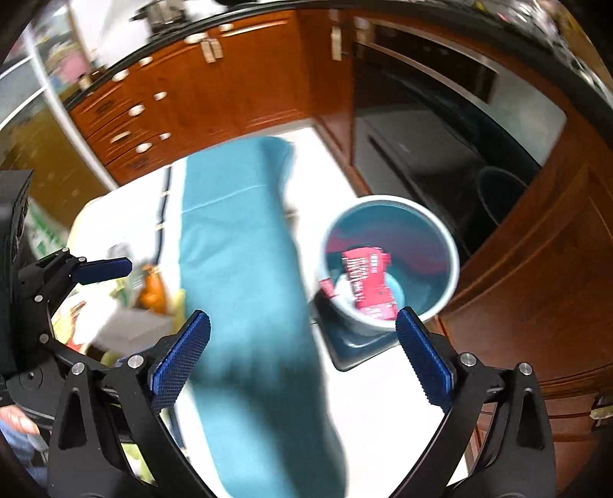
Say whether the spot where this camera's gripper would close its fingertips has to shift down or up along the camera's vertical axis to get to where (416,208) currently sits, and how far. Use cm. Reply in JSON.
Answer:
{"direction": "up", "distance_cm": 10.7}

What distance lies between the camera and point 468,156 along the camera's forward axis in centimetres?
30.5

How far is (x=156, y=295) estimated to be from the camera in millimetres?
267

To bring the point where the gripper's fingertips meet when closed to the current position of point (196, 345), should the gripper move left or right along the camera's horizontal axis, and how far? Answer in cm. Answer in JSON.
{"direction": "left", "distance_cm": 4.9}

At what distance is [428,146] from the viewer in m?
0.406

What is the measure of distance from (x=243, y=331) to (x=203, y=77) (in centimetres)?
113.8

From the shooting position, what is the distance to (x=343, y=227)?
0.431 metres

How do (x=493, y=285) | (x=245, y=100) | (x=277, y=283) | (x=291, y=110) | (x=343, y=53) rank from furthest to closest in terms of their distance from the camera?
(x=291, y=110), (x=245, y=100), (x=343, y=53), (x=493, y=285), (x=277, y=283)

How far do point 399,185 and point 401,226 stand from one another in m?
0.215

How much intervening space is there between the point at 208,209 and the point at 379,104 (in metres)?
0.501

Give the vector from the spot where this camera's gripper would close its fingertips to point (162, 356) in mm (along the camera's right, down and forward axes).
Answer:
(-52, 3, -61)

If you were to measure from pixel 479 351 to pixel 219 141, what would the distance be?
1437 mm

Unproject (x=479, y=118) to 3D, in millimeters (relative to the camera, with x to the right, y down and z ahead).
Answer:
(266, -196, 243)

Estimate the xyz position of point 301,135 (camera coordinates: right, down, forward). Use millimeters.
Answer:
(-12, -650, 1256)

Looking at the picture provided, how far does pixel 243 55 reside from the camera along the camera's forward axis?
0.797 metres

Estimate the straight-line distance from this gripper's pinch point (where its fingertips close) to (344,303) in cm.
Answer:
20.4

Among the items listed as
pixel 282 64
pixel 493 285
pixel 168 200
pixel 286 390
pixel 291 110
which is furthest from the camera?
pixel 291 110

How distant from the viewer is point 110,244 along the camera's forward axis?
0.366 m

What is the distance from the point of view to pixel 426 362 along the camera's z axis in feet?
0.241

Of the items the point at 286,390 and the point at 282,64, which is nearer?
the point at 286,390

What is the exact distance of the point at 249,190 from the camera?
377mm

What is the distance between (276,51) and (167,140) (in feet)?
2.409

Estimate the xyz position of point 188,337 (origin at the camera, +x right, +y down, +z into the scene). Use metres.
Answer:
(-0.047, 0.037, 0.085)

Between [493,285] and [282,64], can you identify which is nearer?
[493,285]

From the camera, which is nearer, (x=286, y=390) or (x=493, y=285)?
(x=286, y=390)

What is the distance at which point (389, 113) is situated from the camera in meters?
0.496

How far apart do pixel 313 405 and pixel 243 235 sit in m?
0.241
